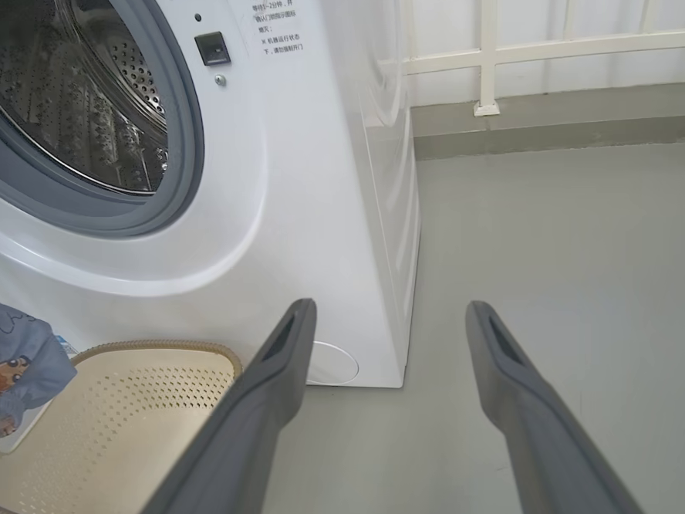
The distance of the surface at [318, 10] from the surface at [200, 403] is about 53.5 cm.
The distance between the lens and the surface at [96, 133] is 59.4 cm.
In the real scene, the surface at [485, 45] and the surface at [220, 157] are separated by 80.4 cm, point to point.
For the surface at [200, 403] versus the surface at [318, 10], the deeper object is the surface at [200, 403].
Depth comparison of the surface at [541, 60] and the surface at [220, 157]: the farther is the surface at [541, 60].
